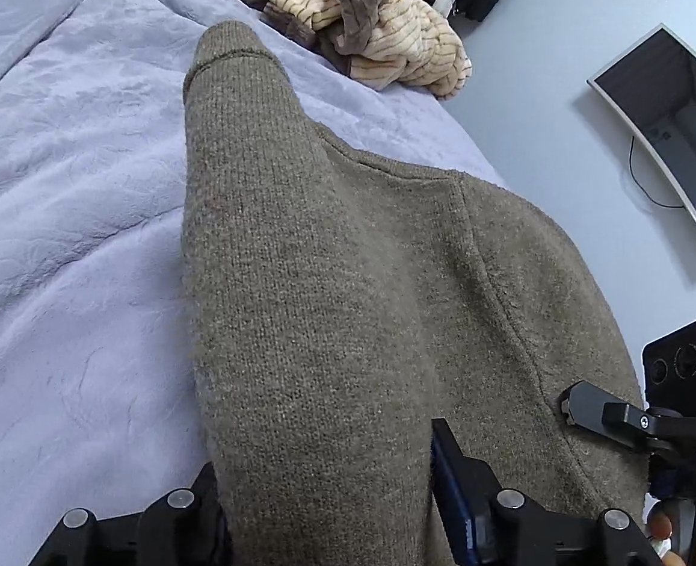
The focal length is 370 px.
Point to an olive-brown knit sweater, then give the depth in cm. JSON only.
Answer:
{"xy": [343, 305], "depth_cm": 8.2}

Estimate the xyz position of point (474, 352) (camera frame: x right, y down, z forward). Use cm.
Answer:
(5.8, 3.1, 16.1)

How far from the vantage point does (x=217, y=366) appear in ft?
0.247

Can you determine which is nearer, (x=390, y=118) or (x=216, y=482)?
(x=216, y=482)

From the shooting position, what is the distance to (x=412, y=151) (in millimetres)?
395

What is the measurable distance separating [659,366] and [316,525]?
256 millimetres

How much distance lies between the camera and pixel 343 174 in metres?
0.199

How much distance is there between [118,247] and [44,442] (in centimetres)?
11.7

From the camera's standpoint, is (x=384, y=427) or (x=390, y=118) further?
(x=390, y=118)

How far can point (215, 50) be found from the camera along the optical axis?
0.350 feet

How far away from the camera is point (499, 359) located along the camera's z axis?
0.159m

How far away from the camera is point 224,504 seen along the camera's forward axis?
0.221 ft

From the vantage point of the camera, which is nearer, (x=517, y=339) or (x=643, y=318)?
(x=517, y=339)

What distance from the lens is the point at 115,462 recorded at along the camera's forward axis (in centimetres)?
13.4

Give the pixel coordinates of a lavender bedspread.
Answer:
(12, 209)

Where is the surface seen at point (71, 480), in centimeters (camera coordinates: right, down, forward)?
(-12.8, 8.5, 11.7)

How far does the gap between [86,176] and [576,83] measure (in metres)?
1.499

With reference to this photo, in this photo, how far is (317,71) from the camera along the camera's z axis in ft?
1.286

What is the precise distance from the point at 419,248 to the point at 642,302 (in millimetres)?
1162
